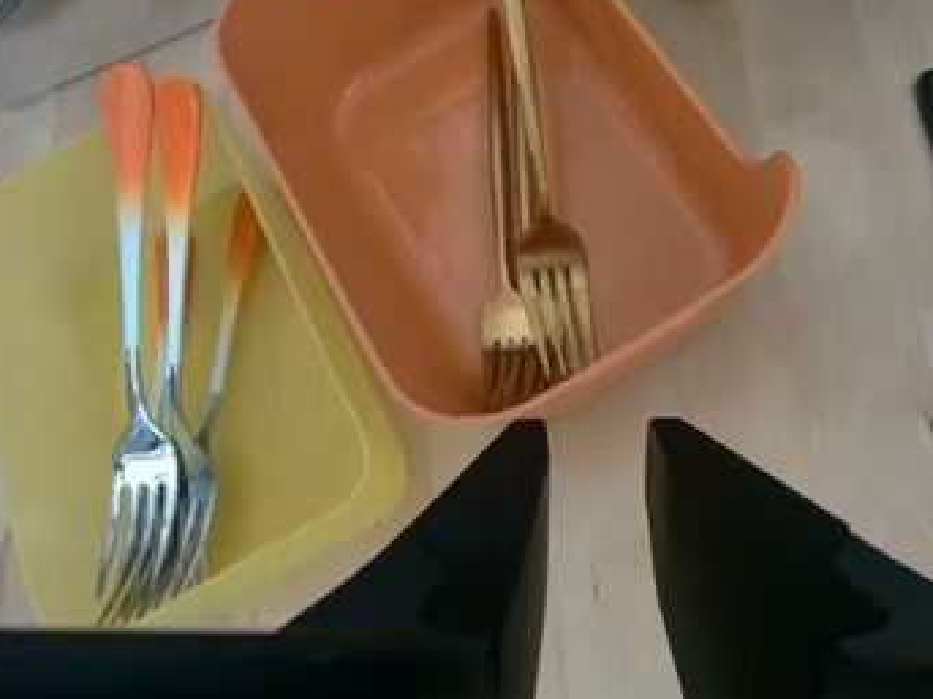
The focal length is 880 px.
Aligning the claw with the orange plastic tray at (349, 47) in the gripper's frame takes 3.2 in to the left and 1.1 in up.
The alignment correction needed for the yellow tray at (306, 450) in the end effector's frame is 3.7 in to the left and 4.8 in down.
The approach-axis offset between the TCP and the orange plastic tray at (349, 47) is 11.8 in.
